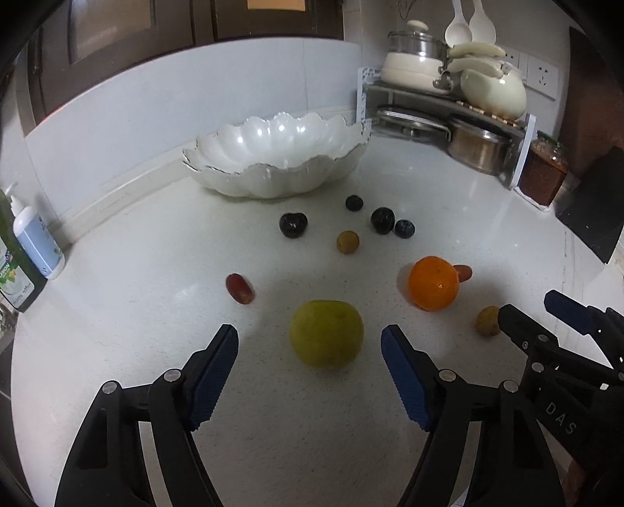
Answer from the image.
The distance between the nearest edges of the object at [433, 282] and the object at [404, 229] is 6.5 centimeters.
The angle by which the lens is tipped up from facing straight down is 45 degrees.
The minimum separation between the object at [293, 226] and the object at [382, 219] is 6.9 centimeters.
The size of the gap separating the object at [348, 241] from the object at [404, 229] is 5.0 centimeters.
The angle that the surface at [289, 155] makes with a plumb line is 84 degrees.
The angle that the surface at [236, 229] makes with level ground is 0 degrees.
